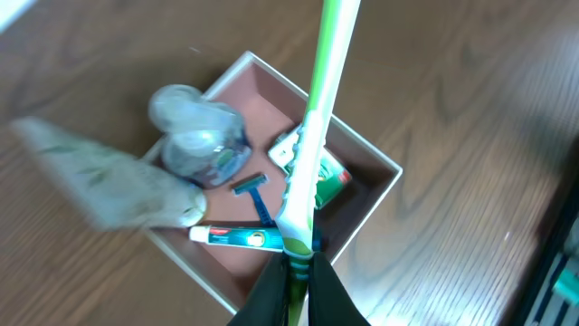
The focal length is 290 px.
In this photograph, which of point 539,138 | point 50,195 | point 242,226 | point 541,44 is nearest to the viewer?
point 242,226

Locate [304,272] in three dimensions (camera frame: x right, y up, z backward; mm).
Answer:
(4, -32, -87)

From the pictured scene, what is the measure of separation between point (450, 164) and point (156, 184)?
33.8 centimetres

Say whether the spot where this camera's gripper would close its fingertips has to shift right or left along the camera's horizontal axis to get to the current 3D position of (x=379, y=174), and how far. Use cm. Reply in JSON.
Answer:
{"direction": "right", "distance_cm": 9.3}

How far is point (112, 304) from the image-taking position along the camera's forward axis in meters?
0.32

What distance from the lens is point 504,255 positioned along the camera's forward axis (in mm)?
346

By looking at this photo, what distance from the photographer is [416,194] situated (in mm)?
360

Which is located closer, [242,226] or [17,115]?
[242,226]

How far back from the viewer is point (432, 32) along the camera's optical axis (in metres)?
0.41

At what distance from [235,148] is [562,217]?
398 millimetres

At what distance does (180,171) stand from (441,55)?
0.38 meters

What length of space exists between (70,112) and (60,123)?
18mm

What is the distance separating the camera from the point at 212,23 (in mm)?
410

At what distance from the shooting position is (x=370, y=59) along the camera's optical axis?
1.320ft

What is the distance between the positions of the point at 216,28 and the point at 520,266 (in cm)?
49.2

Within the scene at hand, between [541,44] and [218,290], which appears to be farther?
[541,44]

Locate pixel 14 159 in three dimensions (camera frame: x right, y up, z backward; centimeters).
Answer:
(-34.3, 0.5, -35.9)

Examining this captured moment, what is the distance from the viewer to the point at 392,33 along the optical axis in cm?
41.3

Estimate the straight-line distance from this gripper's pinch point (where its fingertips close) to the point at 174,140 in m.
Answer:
0.18

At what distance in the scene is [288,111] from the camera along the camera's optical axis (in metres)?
0.36

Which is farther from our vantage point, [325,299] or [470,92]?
[470,92]

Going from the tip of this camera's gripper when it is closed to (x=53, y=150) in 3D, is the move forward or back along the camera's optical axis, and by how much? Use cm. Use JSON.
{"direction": "forward", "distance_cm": 5.6}

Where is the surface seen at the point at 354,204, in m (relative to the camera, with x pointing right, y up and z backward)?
(0.075, -0.049, -0.353)

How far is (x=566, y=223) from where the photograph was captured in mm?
348

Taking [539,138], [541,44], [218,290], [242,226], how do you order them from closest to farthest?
[218,290] < [242,226] < [539,138] < [541,44]

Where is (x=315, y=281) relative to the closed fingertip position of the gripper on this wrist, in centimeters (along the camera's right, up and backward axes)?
(0.7, 0.5, 2.2)

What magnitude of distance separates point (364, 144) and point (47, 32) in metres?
0.45
